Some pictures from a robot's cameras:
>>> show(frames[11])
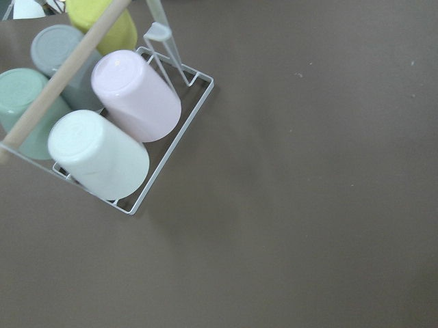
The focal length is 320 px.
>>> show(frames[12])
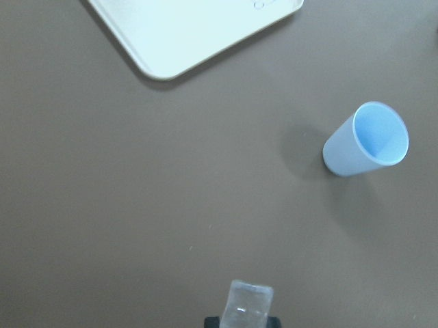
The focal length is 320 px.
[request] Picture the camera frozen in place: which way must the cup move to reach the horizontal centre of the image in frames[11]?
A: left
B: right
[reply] B
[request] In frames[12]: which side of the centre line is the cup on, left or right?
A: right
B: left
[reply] A
